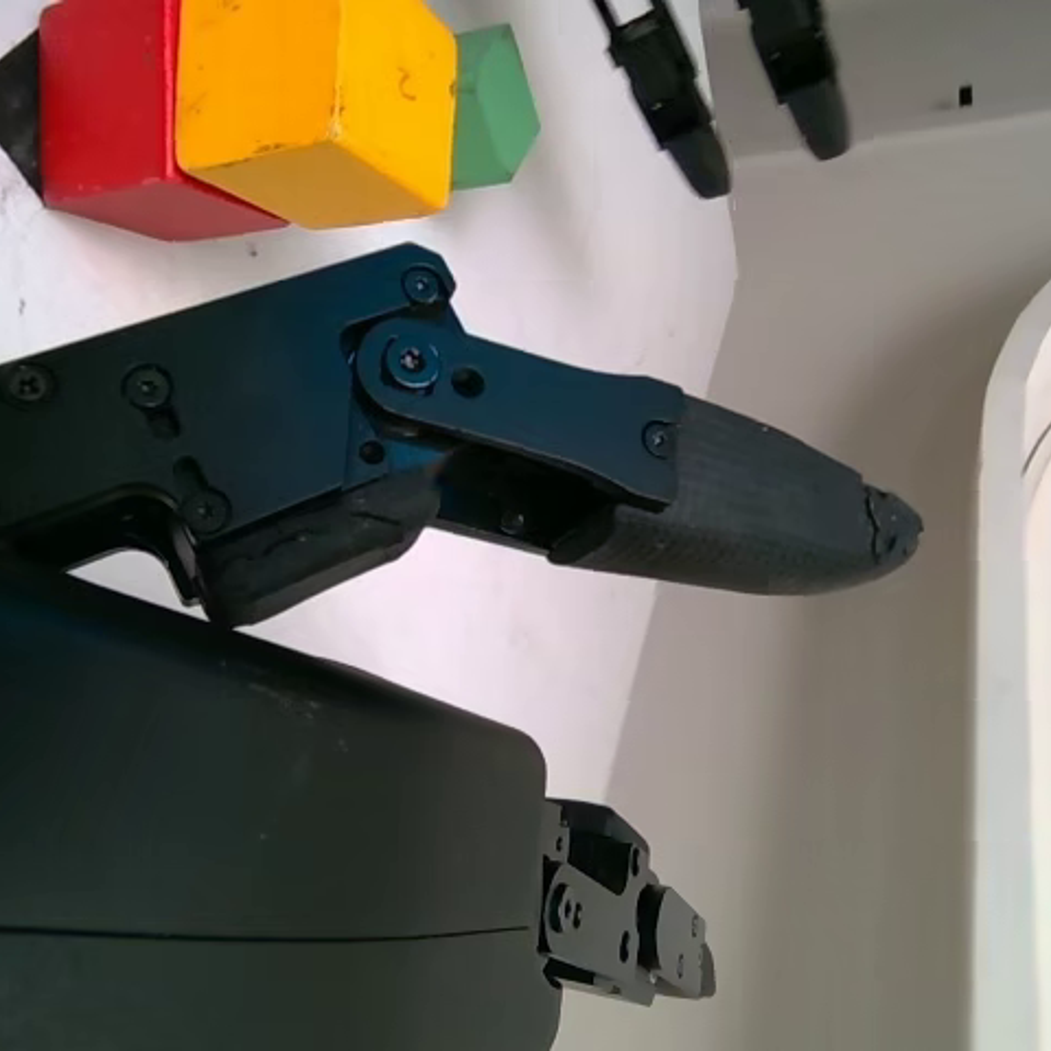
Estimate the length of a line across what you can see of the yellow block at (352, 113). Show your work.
Real size ≈ 6.6 cm
Edges: (178, 113), (454, 113)
Size in pixels = 454 - 178 = 276 px
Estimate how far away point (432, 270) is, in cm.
9.6
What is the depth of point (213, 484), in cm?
8.1
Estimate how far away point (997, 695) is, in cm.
62.0
